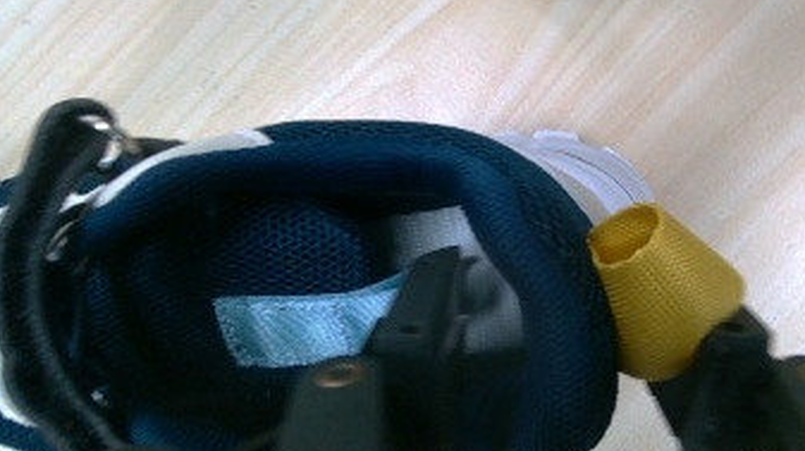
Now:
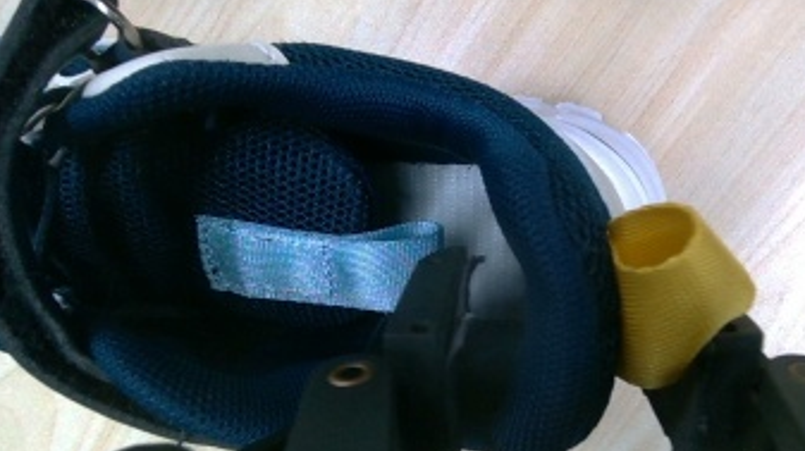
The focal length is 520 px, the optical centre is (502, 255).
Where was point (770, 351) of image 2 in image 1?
out of view
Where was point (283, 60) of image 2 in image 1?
moved
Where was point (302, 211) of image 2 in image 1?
moved
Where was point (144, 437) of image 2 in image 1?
out of view
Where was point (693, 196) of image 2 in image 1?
hidden
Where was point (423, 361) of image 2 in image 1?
on the gripper
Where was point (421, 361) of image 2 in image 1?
on the gripper
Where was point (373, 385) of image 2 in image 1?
on the gripper
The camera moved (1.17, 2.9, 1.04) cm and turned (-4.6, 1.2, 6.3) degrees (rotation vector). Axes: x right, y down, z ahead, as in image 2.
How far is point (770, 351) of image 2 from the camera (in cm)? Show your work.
Match in image 1: out of view, so can't triangulate
Depth: about 17.8 cm
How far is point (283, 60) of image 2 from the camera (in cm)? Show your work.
Match in image 1: it moved, so can't triangulate
Depth: about 9.4 cm
